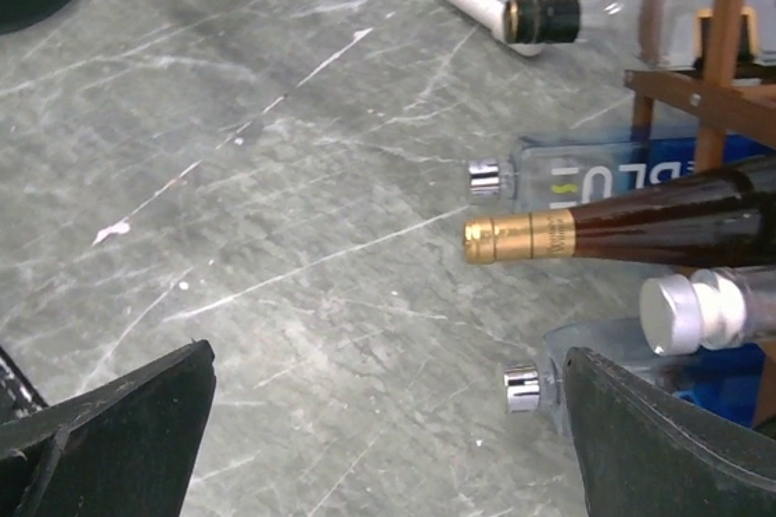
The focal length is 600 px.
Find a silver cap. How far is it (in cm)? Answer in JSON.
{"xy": [668, 301], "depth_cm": 23.8}
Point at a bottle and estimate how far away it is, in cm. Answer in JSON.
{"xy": [706, 221], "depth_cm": 34.1}
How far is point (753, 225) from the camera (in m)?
0.336
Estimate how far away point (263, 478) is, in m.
0.438
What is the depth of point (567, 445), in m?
0.449
